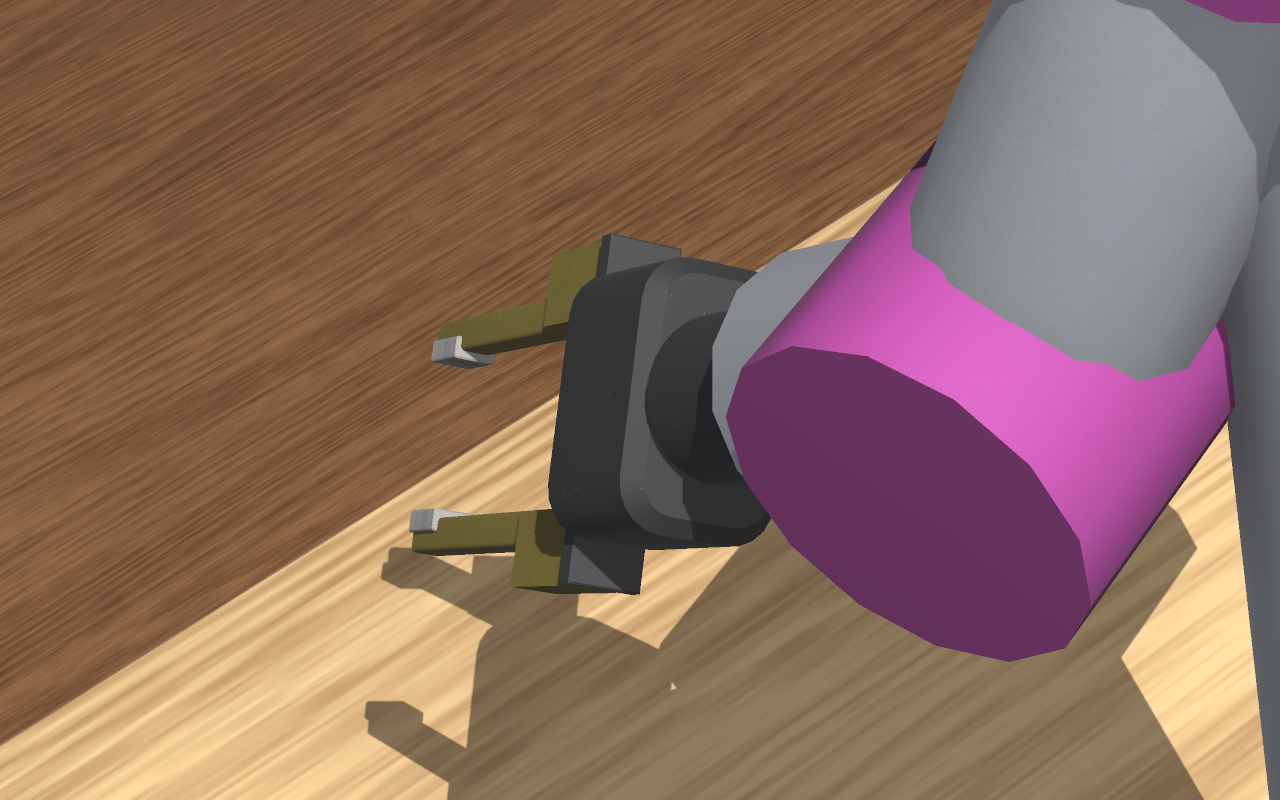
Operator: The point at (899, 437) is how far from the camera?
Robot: Roughly 0.53 metres
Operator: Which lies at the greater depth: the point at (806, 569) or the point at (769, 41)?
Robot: The point at (769, 41)
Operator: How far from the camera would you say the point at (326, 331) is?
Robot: Roughly 2.01 metres
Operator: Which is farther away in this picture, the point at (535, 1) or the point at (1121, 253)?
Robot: The point at (535, 1)
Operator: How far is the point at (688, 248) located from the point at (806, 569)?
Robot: Roughly 1.00 metres
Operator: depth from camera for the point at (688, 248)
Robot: Roughly 2.04 metres
